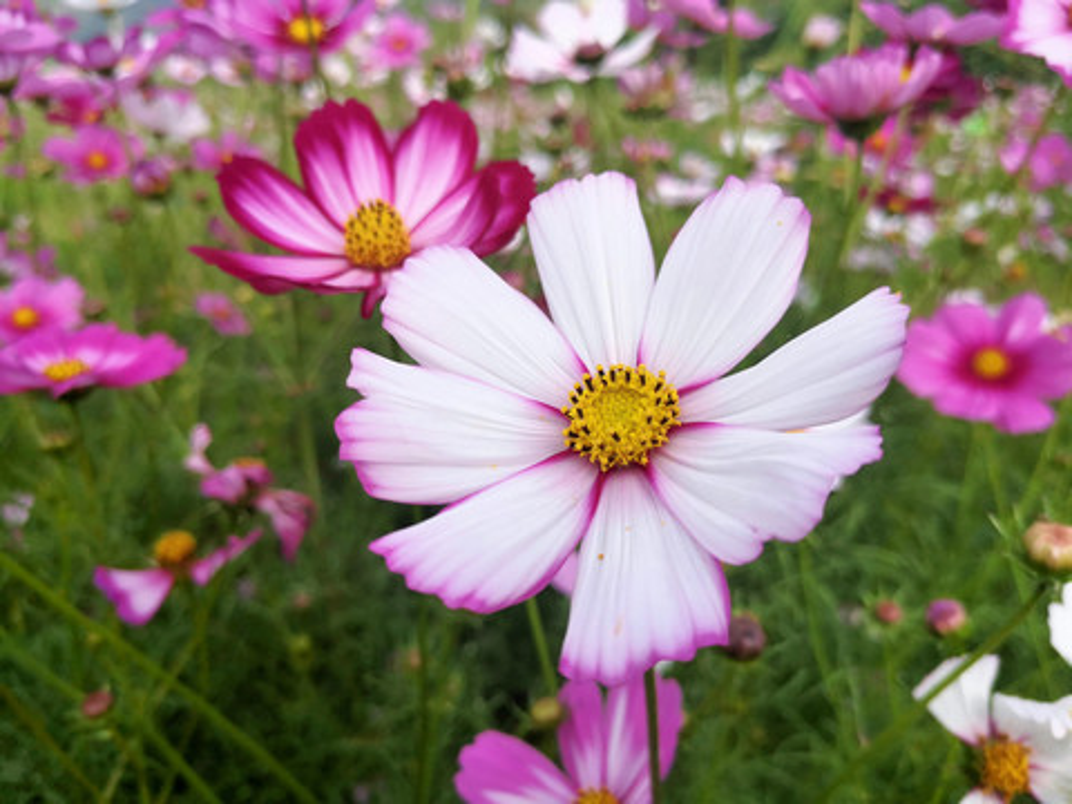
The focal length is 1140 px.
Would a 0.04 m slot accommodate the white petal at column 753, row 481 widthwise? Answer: Yes
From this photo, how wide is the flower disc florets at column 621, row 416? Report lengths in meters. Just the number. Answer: 0.015
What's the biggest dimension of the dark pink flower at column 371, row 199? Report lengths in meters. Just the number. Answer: 0.061
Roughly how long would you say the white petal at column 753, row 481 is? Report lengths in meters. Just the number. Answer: 0.027
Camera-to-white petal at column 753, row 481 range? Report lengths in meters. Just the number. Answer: 0.143
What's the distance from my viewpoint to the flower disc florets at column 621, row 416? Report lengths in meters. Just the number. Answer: 0.163
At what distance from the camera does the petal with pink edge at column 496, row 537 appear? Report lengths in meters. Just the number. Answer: 0.145
